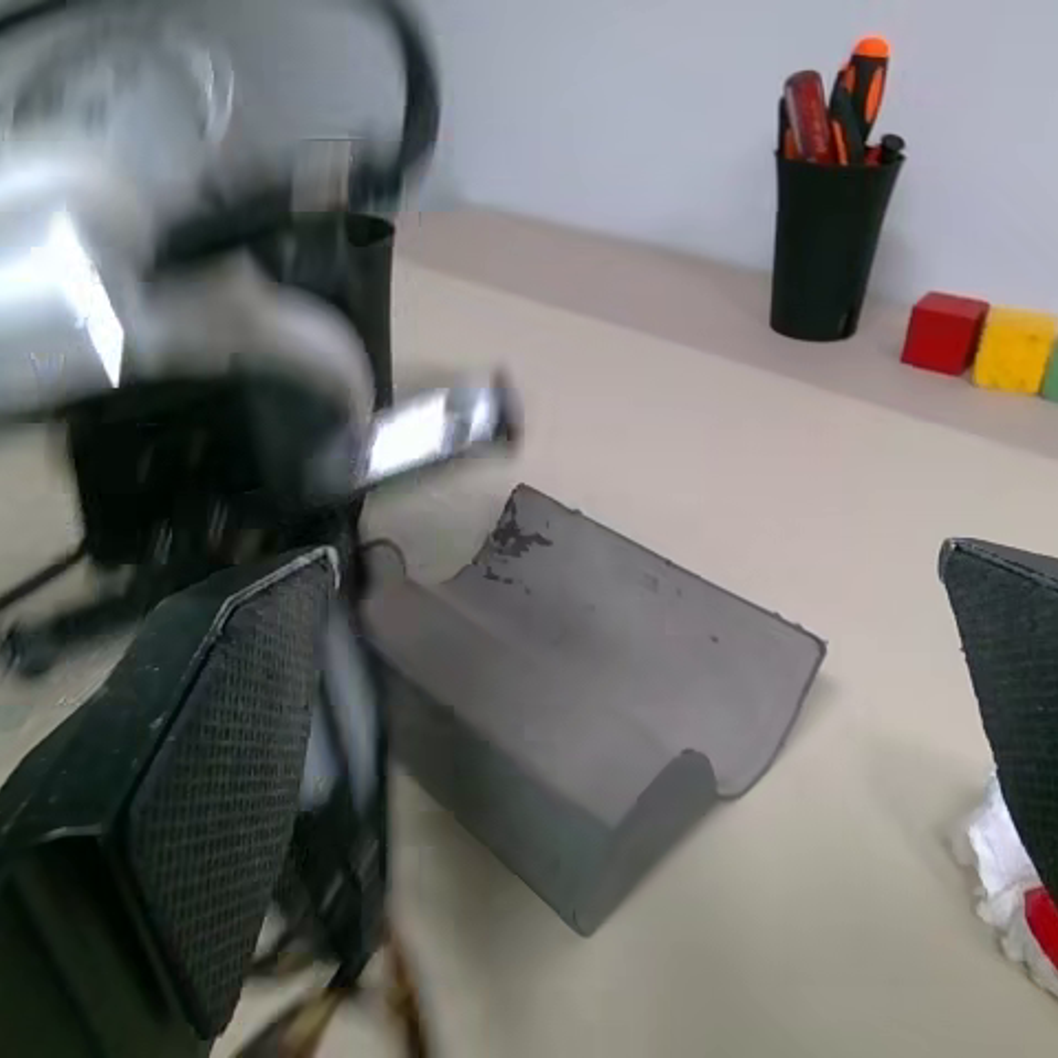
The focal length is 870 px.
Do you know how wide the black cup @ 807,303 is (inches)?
approx. 2.5 inches

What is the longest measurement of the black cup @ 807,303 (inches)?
approx. 4.5 inches

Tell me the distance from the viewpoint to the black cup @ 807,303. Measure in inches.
approx. 22.9 inches

